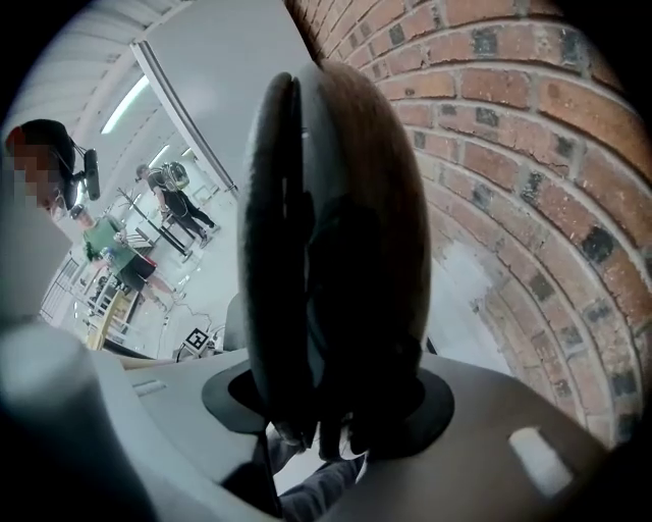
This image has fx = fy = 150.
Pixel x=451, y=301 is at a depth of 38.0 cm.
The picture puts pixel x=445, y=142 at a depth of 19.8 cm.
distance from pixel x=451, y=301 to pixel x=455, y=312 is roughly 3.8 cm
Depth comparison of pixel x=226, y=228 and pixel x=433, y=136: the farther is pixel x=226, y=228.
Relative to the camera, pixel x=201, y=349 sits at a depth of 33.7 cm.
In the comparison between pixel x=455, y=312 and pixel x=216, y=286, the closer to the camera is pixel x=455, y=312.
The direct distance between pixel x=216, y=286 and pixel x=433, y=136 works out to 184.0 cm.
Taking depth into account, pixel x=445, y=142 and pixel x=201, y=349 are 76.2 cm apart.
